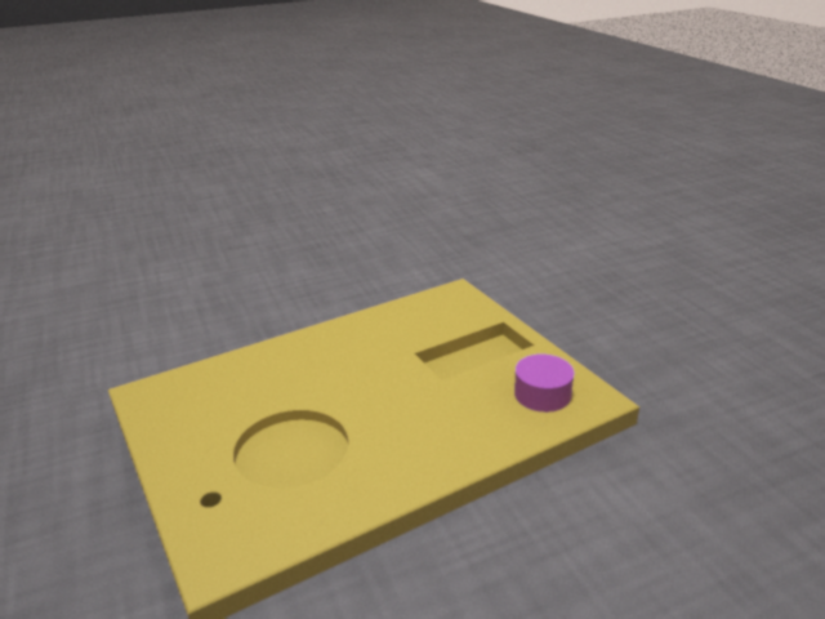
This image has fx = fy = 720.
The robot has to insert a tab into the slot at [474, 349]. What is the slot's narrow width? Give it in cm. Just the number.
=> 2
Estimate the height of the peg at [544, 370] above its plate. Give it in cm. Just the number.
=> 1
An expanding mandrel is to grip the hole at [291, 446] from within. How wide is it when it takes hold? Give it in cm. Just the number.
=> 4
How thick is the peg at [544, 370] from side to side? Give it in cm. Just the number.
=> 2
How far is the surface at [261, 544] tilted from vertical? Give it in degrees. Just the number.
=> 90
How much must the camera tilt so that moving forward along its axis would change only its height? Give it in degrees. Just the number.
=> 59
